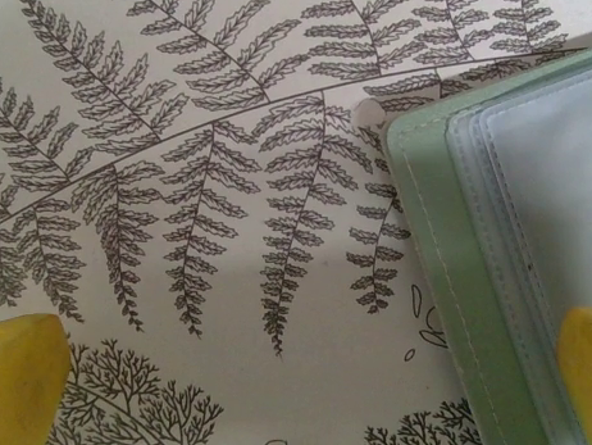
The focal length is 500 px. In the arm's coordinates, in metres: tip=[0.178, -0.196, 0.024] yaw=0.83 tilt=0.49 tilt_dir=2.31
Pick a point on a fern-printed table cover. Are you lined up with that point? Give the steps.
Fern-printed table cover: pixel (159, 46)
Going straight down, the gripper lands at: (310, 312)
Error right in the picture: about -0.031 m
Error up in the picture: about 0.058 m
Picture right, in the arm's axes = (cos(yaw), sin(yaw)) = (cos(0.83), sin(0.83)) = (0.675, 0.738)
Picture up, in the arm's axes = (-sin(yaw), cos(yaw)) = (-0.738, 0.675)
Move = error right * picture right + error up * picture up = -0.031 * (0.675, 0.738) + 0.058 * (-0.738, 0.675) = (-0.064, 0.016) m
Goal = tip + move = (0.178, -0.196) + (-0.064, 0.016) = (0.114, -0.180) m
Length of the move = sqrt((-0.064)^2 + 0.016^2) = 0.066 m
Lined up (within 0.02 m)? 0.066 >= 0.02, so no
